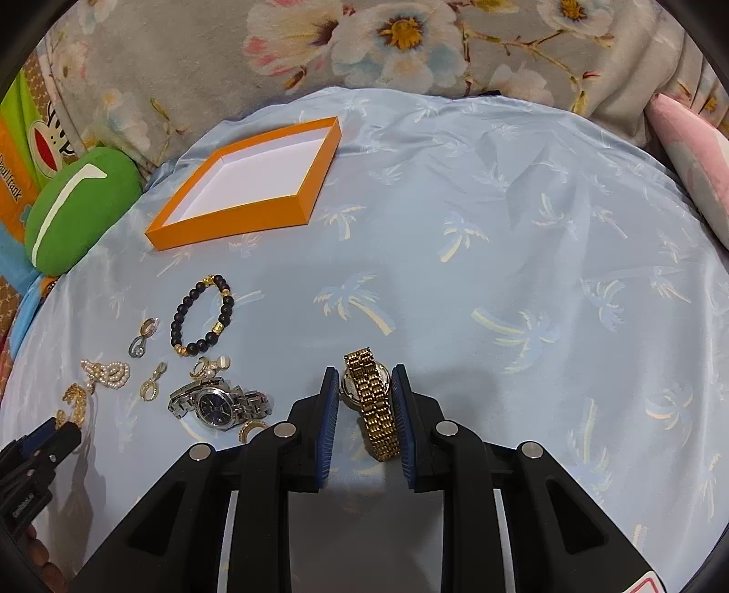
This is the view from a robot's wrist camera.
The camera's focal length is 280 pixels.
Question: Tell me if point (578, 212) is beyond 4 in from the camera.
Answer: Yes

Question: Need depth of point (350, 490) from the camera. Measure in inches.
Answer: 4.0 in

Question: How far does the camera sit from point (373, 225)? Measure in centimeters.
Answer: 21.6 cm

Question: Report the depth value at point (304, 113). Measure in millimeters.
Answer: 344 mm

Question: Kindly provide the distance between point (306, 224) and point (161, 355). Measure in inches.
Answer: 6.3 in

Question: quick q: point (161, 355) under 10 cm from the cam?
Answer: No

